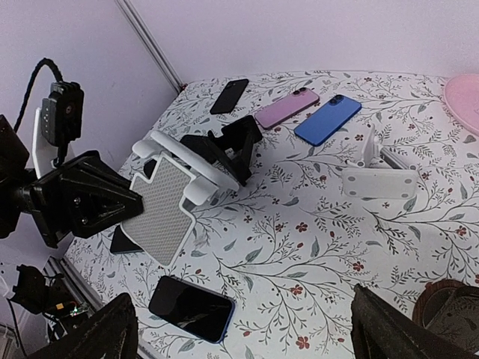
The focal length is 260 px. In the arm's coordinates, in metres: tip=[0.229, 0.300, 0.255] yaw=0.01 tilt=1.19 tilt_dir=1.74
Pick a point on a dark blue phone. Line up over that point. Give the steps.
Dark blue phone: at (193, 308)
Going straight down, the gripper lands at: (320, 338)
Offset right in the picture ≈ -0.179 m
Offset up in the picture ≈ 0.060 m
Picture right, in the arm's axes = (cos(yaw), sin(yaw)) = (cos(0.01), sin(0.01)) = (1.000, 0.010)
Picture up, in the arm's axes = (-sin(yaw), cos(yaw)) = (-0.010, 1.000)
Move = offset right · picture right + offset up · picture up = -0.179 · (1.000, 0.010) + 0.060 · (-0.010, 1.000) = (-0.180, 0.058) m
New position = tip + move = (0.229, 0.300) + (-0.180, 0.058) = (0.049, 0.358) m
Distance to move = √((-0.180)² + 0.058²) = 0.189 m
Lined up to begin with (within 0.02 m)? 0.189 ≥ 0.02, so no
